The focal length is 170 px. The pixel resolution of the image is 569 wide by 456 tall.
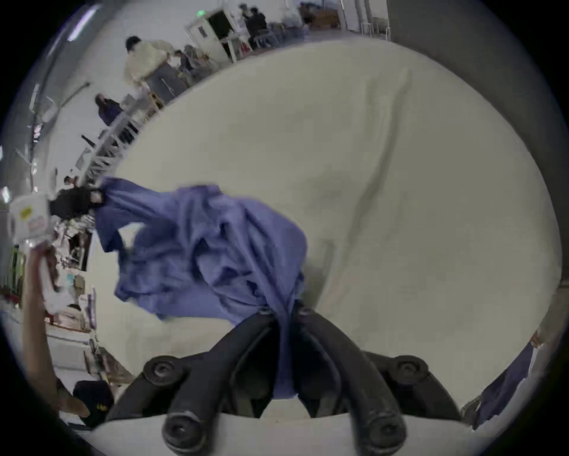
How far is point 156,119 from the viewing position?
31.88 inches

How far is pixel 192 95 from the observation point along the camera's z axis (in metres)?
0.688

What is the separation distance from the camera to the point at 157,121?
761 mm
